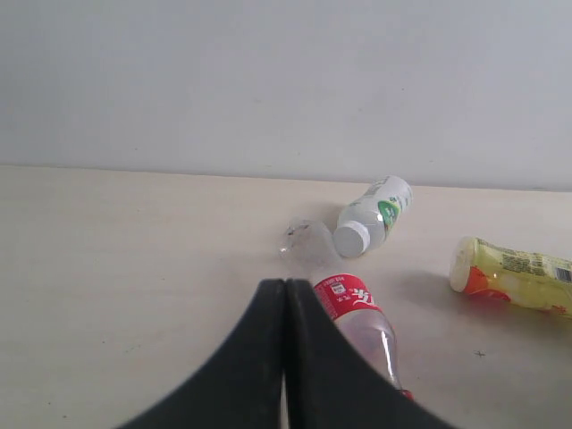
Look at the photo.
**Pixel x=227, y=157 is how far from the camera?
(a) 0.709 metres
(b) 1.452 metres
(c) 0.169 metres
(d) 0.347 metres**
a

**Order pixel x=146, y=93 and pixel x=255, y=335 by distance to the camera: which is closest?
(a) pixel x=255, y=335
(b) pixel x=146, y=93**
a

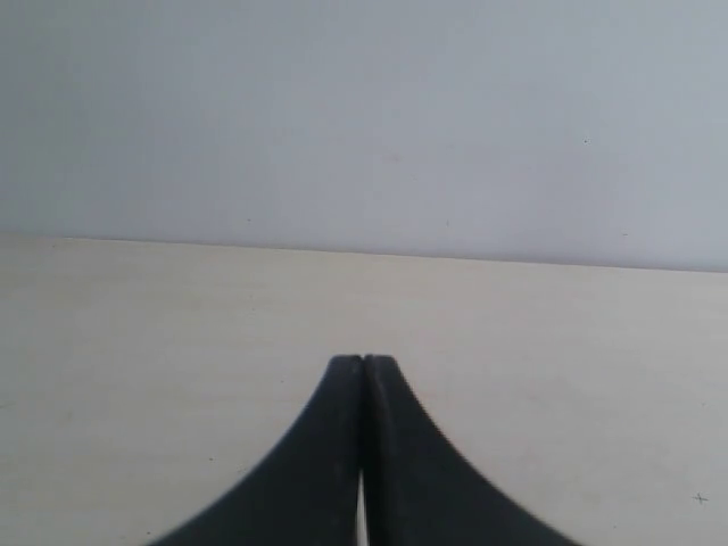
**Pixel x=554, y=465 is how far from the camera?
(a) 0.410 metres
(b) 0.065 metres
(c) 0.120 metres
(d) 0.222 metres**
a

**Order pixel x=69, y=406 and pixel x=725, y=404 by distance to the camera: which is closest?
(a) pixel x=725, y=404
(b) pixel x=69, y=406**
b

